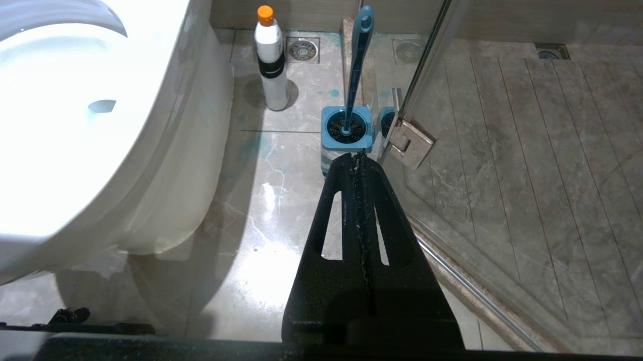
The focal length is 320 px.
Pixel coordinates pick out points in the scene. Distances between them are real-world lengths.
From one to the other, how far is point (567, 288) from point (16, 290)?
1.124 metres

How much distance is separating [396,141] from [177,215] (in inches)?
16.81

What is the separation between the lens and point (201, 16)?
466 millimetres

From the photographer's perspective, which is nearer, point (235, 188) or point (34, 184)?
point (34, 184)

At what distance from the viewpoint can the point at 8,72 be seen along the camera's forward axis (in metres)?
0.483

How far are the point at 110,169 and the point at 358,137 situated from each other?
0.415 meters

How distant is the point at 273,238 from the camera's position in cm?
70.2

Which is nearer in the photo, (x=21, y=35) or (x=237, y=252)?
(x=21, y=35)

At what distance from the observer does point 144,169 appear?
398 mm

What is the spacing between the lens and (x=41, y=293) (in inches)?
25.59

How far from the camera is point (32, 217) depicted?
1.032 ft

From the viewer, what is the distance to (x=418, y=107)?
0.413 m

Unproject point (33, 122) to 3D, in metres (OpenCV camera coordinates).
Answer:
(-0.464, -0.092, 0.510)

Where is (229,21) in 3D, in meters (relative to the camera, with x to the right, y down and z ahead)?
(-0.274, -0.463, 0.938)

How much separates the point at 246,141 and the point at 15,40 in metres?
0.431

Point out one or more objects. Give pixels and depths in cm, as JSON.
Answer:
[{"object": "cleaner", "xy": [271, 60], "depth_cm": 68.1}, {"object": "holder", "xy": [346, 129], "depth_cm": 62.5}]

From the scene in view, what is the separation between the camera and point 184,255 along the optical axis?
26.86 inches
